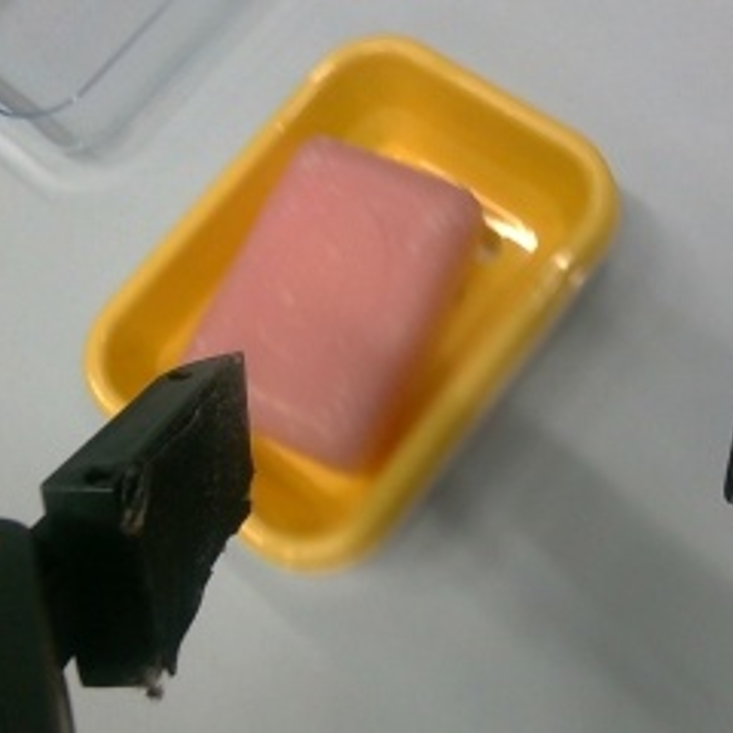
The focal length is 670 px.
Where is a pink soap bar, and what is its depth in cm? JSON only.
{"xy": [331, 297], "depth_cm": 16.0}
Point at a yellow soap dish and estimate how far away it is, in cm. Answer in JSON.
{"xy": [386, 99], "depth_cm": 19.4}
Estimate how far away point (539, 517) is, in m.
0.182
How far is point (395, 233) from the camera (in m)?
0.162
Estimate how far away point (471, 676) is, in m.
0.174
